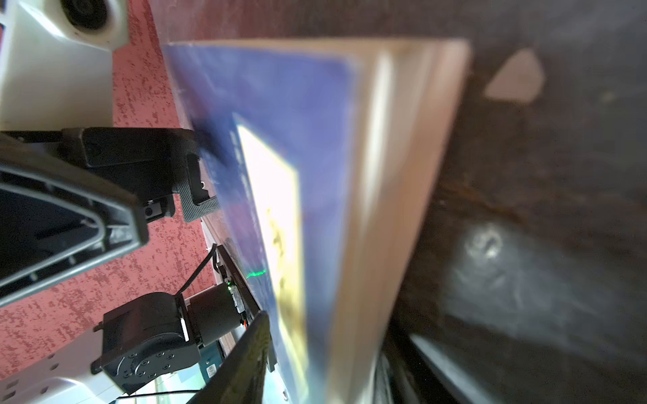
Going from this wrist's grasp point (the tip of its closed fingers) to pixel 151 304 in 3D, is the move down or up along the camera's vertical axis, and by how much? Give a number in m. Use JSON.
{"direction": "down", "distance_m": 0.071}

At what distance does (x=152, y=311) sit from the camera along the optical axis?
264mm

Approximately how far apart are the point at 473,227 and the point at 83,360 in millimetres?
349

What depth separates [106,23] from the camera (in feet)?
0.394

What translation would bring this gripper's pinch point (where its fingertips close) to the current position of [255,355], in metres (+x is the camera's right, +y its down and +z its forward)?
(-0.020, -0.001, -0.020)

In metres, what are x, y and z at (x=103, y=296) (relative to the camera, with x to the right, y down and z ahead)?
(-0.490, 0.212, 0.512)

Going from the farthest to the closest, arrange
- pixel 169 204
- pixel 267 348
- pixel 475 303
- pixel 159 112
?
pixel 159 112
pixel 169 204
pixel 267 348
pixel 475 303

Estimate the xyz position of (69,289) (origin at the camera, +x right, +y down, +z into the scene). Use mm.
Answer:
(-520, 182, 469)

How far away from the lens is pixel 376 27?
0.210 ft

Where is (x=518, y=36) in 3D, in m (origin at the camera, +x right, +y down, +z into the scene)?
(0.037, -0.028, 0.042)

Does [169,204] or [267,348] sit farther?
[169,204]

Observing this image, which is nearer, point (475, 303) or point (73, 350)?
point (475, 303)

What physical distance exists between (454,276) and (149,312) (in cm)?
32.3

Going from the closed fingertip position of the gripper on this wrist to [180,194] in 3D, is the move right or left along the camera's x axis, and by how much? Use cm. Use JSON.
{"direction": "left", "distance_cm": 10.6}

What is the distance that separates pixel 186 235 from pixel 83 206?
0.568m

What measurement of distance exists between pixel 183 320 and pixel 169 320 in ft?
0.072

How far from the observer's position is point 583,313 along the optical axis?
1.77 inches

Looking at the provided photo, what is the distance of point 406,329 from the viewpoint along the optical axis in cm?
8.6

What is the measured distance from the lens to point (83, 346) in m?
0.233

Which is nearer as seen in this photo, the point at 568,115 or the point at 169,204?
the point at 568,115

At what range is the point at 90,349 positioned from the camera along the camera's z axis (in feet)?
0.754

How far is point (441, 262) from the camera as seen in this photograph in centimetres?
6.7

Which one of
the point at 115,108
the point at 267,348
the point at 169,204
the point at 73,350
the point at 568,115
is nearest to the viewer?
the point at 568,115

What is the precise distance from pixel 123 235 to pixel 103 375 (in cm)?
24.7

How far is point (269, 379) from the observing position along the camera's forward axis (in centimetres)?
30.1

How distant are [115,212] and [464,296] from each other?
0.113 metres

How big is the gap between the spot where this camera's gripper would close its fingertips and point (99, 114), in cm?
17.3
